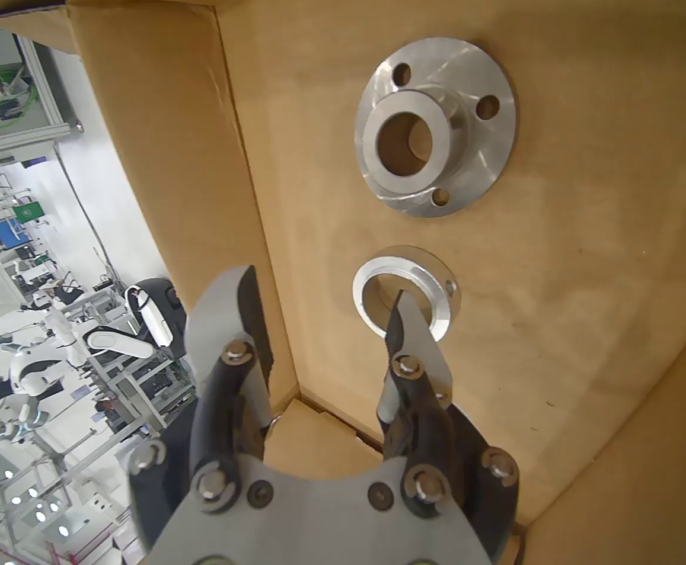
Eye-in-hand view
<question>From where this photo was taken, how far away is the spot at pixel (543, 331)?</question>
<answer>The spot at pixel (543, 331) sits about 11.2 cm away.</answer>
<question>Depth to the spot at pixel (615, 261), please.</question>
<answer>Roughly 9.0 cm.</answer>
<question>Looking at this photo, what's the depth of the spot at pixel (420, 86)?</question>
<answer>It's roughly 9.3 cm from the lens.</answer>
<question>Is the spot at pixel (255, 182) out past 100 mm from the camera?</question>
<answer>Yes</answer>
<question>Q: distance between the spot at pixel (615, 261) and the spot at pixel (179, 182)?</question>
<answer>It's about 18.9 cm.</answer>
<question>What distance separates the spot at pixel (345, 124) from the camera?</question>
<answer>It's about 12.1 cm away.</answer>
